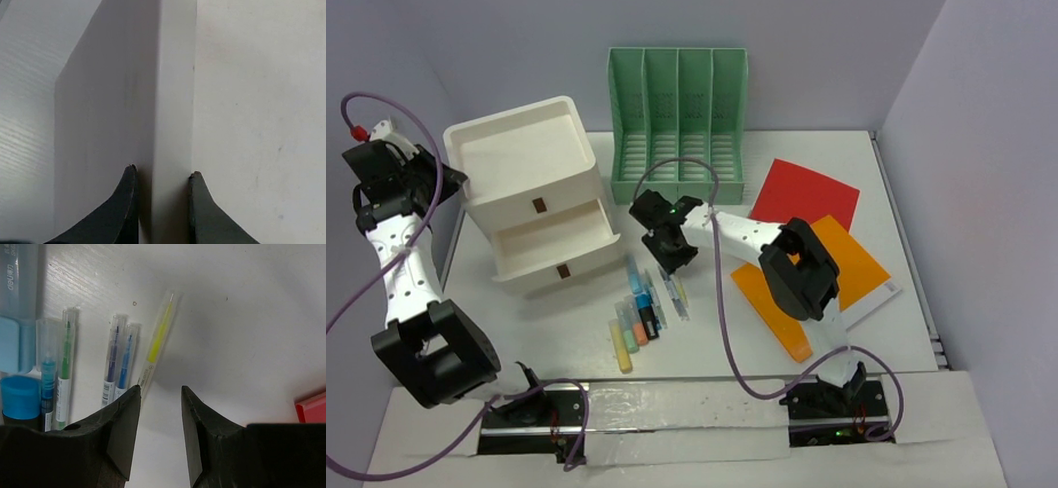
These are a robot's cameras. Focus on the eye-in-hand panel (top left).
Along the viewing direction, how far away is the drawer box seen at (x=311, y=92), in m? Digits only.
0.191
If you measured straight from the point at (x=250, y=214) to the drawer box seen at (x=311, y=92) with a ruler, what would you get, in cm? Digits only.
7.2
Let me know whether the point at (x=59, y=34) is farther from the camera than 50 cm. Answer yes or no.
No
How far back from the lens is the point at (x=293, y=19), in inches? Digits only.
7.6
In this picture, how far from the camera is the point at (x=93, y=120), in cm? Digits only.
21.4
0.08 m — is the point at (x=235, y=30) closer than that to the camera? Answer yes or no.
No
